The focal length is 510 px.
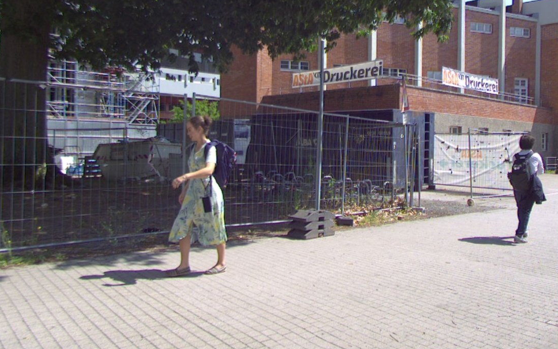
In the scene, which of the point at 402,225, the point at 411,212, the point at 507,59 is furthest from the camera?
the point at 507,59

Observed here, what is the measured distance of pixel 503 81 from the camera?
32.9m

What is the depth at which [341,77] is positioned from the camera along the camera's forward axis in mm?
24481

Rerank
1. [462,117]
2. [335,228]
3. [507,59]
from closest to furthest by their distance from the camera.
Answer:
[335,228]
[462,117]
[507,59]

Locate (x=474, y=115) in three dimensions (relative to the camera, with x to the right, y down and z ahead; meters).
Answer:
(10.30, -2.93, 25.87)

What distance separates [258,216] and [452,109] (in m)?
17.5

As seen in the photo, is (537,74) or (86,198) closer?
(86,198)

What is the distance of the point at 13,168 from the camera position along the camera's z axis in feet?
41.2

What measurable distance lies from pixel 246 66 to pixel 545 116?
64.9 ft

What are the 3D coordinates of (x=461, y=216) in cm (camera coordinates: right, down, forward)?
(388, 87, 1059)

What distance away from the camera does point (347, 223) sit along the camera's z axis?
363 inches

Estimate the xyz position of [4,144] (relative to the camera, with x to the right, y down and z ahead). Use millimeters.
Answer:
(-6524, -705, 12559)

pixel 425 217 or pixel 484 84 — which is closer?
pixel 425 217

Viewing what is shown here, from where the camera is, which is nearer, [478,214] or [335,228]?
[335,228]

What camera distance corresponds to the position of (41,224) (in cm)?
854

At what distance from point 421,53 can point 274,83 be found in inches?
386

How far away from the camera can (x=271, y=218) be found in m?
9.55

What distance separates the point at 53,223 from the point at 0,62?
6.06 m

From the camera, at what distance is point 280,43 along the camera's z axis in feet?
59.8

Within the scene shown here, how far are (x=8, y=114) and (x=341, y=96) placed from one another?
1504cm

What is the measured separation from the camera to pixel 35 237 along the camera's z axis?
747 cm

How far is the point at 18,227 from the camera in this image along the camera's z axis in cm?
821

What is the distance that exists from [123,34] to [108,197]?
11.9ft
